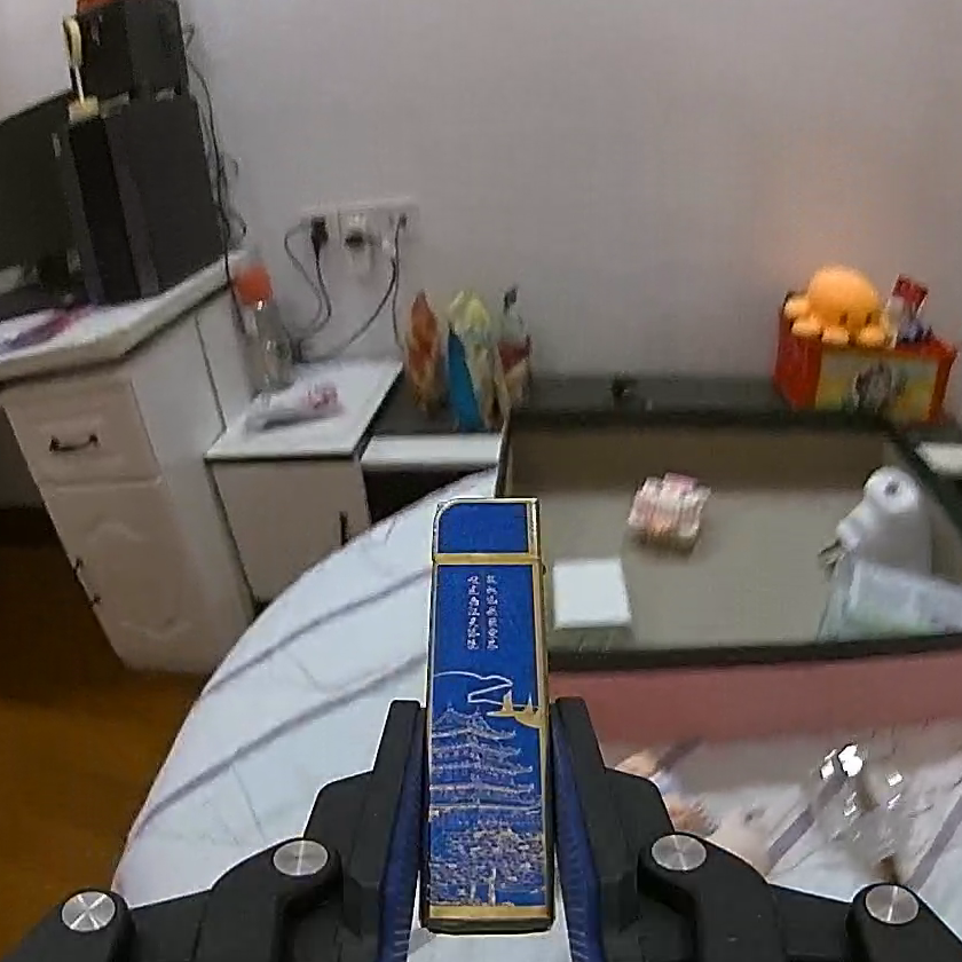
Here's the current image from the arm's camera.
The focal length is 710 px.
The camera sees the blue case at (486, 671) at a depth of 11.6 cm.
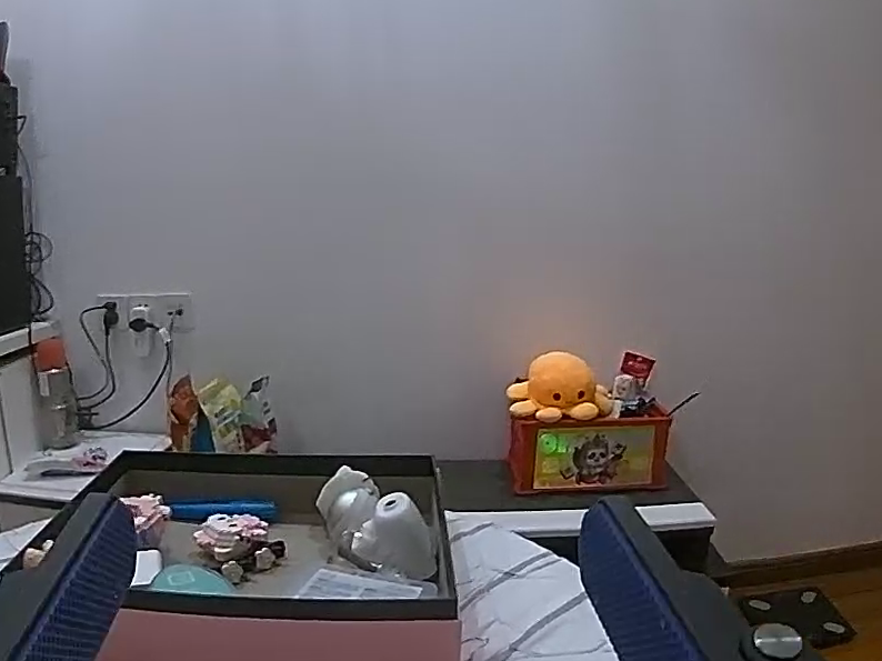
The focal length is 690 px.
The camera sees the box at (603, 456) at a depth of 131.9 cm.
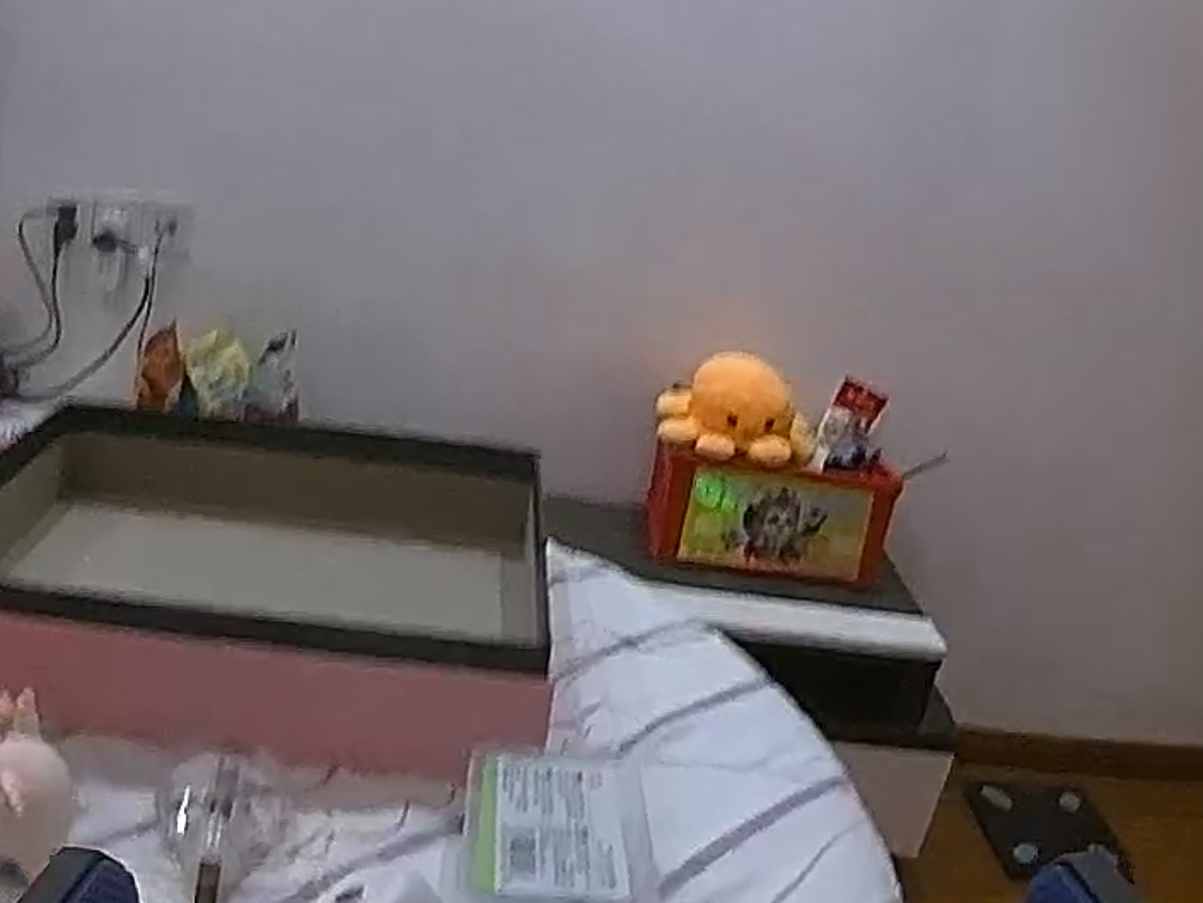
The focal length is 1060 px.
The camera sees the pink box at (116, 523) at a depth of 54.5 cm.
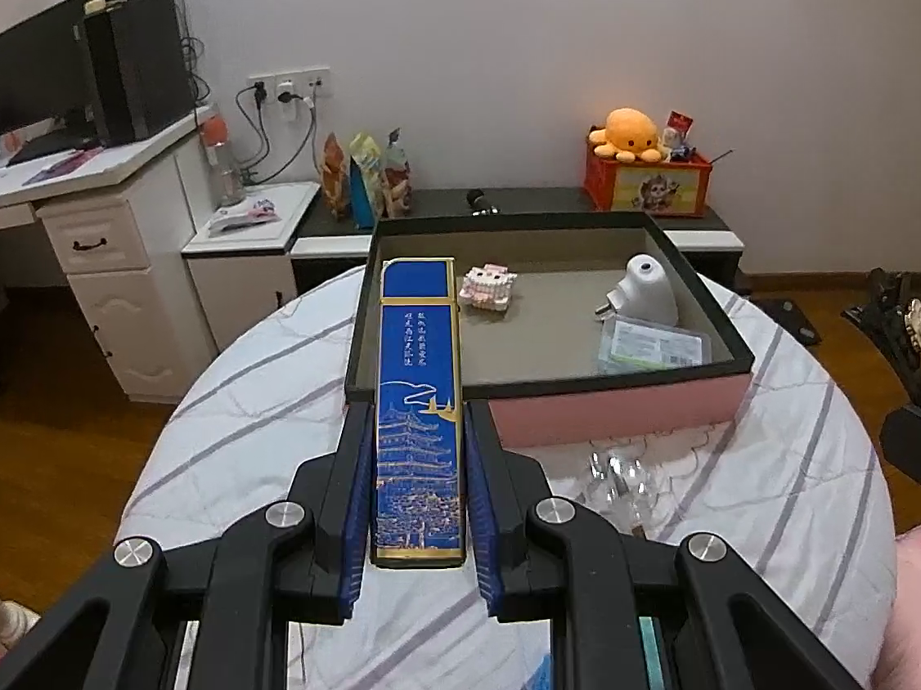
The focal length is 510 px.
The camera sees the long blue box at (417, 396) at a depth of 11.4 cm.
